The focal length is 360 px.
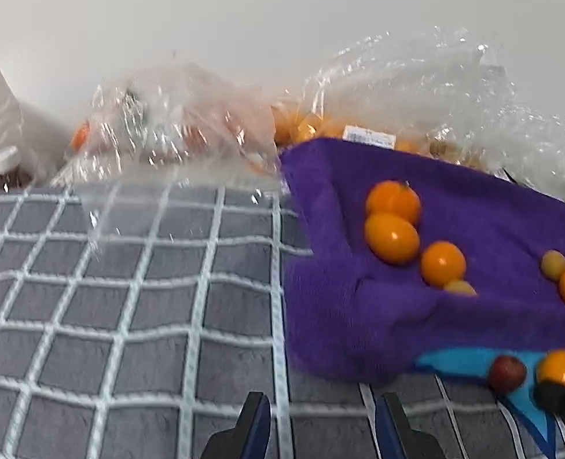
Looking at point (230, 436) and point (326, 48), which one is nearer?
point (230, 436)

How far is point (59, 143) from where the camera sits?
0.458m

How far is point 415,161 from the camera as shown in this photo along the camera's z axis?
33.9cm

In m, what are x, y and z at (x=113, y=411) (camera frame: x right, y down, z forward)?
(-0.078, 0.075, 0.130)

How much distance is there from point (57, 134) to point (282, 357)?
49.7cm

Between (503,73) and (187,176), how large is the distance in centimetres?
46.2

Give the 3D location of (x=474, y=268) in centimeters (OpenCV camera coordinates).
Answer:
(14.9, 2.5, 24.8)

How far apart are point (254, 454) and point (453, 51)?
46.8 cm

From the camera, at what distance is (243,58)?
16.72 inches

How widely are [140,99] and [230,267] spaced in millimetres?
197

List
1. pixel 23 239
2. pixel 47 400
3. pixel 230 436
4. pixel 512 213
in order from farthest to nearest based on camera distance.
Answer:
pixel 512 213, pixel 23 239, pixel 47 400, pixel 230 436

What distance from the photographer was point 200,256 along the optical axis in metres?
0.221

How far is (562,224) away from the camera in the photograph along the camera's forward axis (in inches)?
13.27

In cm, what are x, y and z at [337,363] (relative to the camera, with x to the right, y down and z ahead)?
(2.6, 6.4, 16.0)

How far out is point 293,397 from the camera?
0.148 meters

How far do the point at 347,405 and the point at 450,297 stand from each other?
0.076m

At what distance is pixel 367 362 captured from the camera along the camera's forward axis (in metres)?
0.157

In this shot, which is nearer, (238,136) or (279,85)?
(238,136)

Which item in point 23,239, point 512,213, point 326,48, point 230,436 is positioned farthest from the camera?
point 326,48

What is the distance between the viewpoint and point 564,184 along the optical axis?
0.428 metres

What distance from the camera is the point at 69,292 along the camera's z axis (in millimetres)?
185

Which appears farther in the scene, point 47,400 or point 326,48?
point 326,48

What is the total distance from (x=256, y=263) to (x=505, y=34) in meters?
0.495
